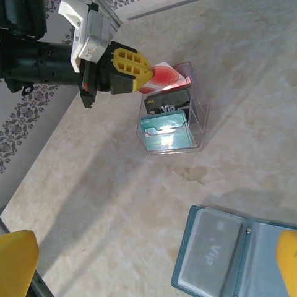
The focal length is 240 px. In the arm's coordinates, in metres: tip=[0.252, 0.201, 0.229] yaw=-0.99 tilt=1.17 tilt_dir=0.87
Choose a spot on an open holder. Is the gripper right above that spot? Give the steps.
Open holder: pixel (261, 253)
Spot straight below the gripper: (279, 292)
Gap right in the picture ≈ -0.007 m
Gap up in the picture ≈ 0.037 m
Picture right, in the arm's axes = (cos(yaw), sin(yaw)) = (cos(-0.99), sin(-0.99)) = (0.549, -0.836)
Picture up, in the arm's axes = (-sin(yaw), cos(yaw)) = (0.836, 0.549)
Move = gap right × picture right + gap up × picture up = -0.007 × (0.549, -0.836) + 0.037 × (0.836, 0.549) = (0.027, 0.026) m
Goal = tip + move = (0.252, 0.201) + (0.027, 0.026) = (0.279, 0.227) m
Distance to move = √(0.027² + 0.026²) = 0.037 m
Lined up (within 0.02 m)? 0.037 ≥ 0.02, so no
